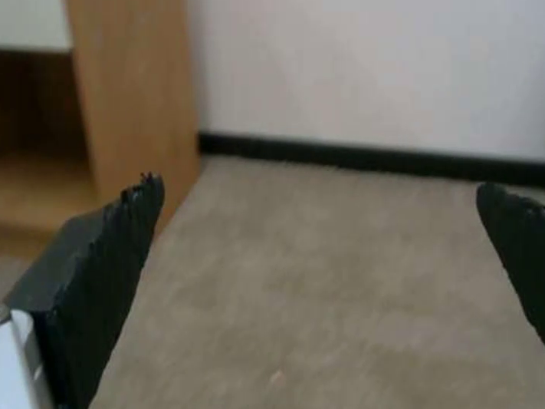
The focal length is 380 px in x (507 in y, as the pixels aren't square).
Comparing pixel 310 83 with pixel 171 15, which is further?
pixel 310 83

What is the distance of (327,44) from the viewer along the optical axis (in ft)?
2.56

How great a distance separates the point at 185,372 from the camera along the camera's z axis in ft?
1.59

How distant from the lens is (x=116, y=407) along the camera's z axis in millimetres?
452

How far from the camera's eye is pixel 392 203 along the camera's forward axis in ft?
2.50

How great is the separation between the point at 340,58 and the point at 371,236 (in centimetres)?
29.8

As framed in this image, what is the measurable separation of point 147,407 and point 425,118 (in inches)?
26.13

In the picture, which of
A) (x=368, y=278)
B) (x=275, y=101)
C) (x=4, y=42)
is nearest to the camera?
(x=4, y=42)

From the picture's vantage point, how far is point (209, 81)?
874 mm

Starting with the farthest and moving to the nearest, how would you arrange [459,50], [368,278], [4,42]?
1. [459,50]
2. [368,278]
3. [4,42]

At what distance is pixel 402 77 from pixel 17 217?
0.74 m

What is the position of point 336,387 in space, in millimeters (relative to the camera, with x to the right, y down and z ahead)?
(81, 170, 464)

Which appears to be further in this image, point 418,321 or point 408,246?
point 408,246

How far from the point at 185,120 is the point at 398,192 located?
1.531 ft

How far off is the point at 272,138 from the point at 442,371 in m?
0.54

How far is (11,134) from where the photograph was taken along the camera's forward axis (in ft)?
2.64

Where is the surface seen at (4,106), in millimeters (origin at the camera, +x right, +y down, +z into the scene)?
(-556, -154, 789)

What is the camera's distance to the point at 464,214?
72.5 cm

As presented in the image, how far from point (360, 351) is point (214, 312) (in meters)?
0.21

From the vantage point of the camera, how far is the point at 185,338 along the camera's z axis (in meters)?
0.52

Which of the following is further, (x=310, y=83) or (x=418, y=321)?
(x=310, y=83)

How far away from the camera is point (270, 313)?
1.818 ft

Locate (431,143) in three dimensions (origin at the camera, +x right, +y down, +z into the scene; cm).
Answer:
(34.9, -10.0, 80.0)
